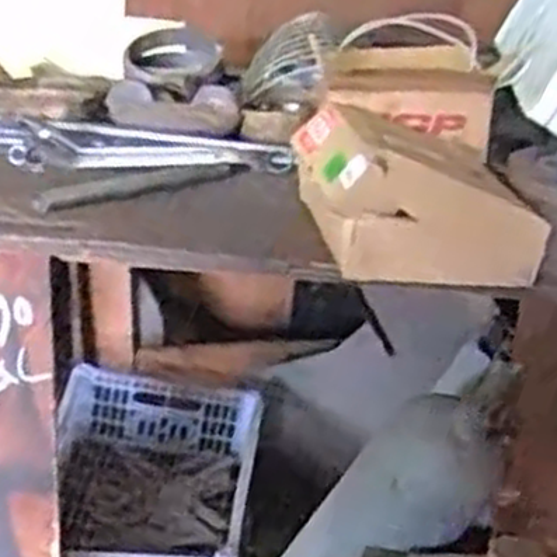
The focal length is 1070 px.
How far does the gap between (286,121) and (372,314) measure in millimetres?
400

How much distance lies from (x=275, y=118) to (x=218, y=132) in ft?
0.340

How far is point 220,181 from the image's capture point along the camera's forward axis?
141.0 cm

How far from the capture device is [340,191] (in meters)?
1.082

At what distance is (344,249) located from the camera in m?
1.103

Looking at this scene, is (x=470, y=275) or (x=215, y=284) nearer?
(x=470, y=275)

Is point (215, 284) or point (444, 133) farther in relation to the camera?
point (215, 284)

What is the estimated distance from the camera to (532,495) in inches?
54.00

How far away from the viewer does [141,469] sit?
1.833 meters

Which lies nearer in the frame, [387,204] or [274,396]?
[387,204]

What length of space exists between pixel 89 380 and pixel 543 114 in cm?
94.8

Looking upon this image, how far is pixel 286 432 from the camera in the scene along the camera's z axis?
1.962 m

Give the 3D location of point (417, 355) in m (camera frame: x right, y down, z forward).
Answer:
(0.235, 0.130, 1.799)

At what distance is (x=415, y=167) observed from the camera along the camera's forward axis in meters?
1.068

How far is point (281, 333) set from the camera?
213.1 centimetres

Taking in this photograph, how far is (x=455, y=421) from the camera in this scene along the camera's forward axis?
1.219 m

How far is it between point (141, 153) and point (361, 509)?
555 millimetres

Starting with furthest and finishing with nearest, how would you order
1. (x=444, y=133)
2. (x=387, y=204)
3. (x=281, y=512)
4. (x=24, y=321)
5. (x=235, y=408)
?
(x=281, y=512) → (x=235, y=408) → (x=444, y=133) → (x=24, y=321) → (x=387, y=204)

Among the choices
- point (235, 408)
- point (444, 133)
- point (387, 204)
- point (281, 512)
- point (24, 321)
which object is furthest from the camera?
point (281, 512)

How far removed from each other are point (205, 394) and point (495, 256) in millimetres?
813

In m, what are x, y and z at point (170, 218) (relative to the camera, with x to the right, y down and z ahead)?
(-0.123, -0.069, 1.229)

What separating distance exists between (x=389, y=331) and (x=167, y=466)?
17.27 inches

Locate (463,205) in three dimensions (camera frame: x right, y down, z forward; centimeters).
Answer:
(18.2, -7.2, 104.5)
